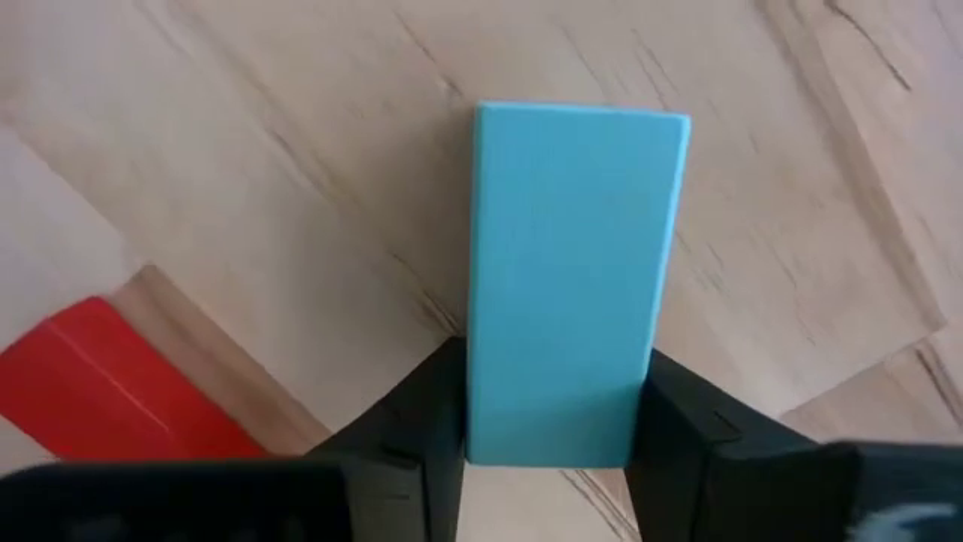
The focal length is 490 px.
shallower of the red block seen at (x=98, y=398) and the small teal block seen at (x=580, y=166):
the small teal block
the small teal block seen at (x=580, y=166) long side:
6.0 cm
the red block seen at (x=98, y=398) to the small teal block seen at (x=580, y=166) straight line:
10.7 cm
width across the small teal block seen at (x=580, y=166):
3.0 cm
